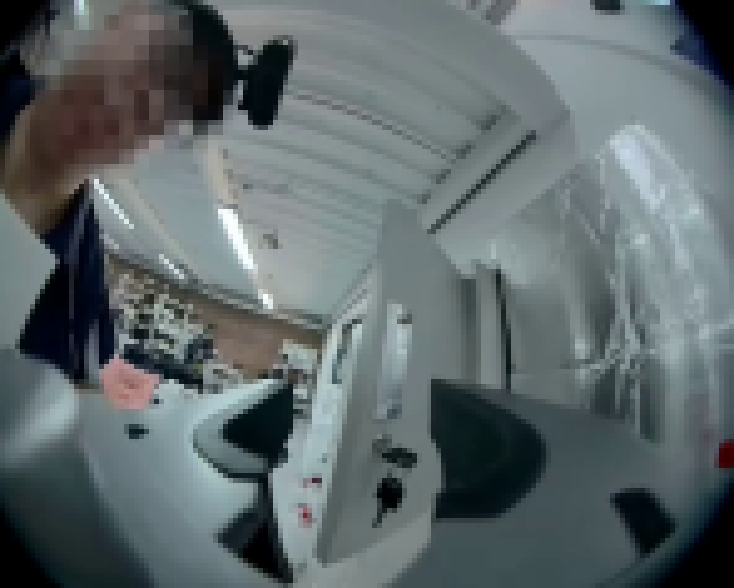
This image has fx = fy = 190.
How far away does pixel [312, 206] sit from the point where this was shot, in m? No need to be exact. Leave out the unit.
1.6
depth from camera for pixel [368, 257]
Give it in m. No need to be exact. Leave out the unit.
2.3
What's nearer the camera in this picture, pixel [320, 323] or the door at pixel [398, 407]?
door at pixel [398, 407]
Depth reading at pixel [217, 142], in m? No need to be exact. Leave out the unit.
1.0
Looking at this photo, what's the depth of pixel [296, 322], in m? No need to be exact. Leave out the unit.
5.1
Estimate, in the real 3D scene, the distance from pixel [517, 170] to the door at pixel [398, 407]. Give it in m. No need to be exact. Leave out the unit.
1.2
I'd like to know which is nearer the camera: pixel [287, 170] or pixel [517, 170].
pixel [517, 170]
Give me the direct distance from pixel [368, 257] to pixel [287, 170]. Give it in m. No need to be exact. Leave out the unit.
1.3
